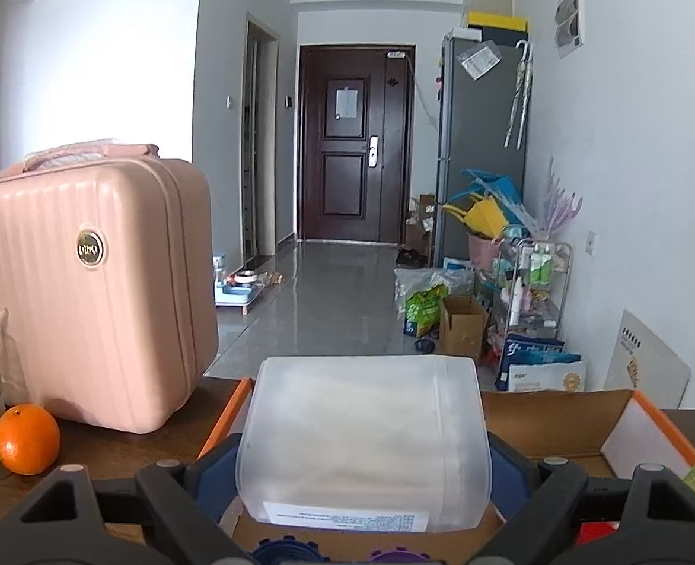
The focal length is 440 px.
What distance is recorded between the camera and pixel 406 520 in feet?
0.38

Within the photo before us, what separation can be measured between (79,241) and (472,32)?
2.84 m

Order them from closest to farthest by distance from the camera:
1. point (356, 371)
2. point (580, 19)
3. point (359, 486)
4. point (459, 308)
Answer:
point (359, 486), point (356, 371), point (580, 19), point (459, 308)

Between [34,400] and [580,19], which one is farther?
[580,19]

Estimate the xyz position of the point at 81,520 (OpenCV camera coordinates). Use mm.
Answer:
(-51, 43, 63)

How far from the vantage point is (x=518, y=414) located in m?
0.32

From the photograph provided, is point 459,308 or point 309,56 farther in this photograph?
point 309,56

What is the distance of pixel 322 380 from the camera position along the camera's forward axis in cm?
14.7

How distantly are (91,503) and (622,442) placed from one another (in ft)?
1.24

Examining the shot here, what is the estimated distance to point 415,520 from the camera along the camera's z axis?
0.379ft

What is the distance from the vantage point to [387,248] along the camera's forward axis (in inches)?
173.35

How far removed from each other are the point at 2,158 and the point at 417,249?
11.797 ft

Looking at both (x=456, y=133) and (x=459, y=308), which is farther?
(x=456, y=133)

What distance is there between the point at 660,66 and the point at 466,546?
1.36m

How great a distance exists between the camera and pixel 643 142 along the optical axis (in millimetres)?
1101

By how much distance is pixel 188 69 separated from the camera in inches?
89.13

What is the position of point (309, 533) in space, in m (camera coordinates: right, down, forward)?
(-0.027, 0.166, 0.262)

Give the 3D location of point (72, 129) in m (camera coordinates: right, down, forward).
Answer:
(-1.832, -1.069, 2.431)

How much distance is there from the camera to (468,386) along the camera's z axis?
0.14 m

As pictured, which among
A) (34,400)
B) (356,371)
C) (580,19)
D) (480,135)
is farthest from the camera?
(480,135)

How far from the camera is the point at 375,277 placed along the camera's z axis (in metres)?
3.53

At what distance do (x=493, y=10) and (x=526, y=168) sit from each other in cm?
144.5

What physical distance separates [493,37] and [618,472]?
2892 millimetres
